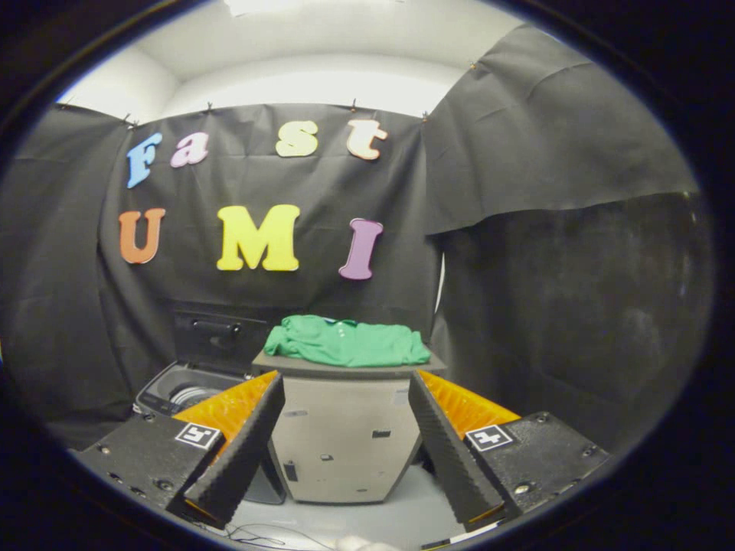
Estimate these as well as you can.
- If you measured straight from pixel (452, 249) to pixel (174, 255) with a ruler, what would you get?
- about 123.9 cm
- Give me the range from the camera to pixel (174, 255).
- about 86.7 cm
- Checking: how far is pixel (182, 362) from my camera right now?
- about 63.0 cm
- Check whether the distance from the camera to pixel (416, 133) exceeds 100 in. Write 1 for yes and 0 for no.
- 0
